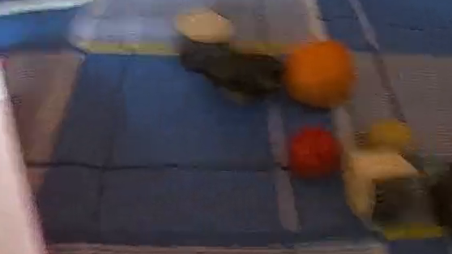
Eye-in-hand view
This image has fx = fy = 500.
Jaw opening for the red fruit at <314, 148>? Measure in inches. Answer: 1.0in.
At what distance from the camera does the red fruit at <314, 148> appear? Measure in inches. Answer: 9.8in.
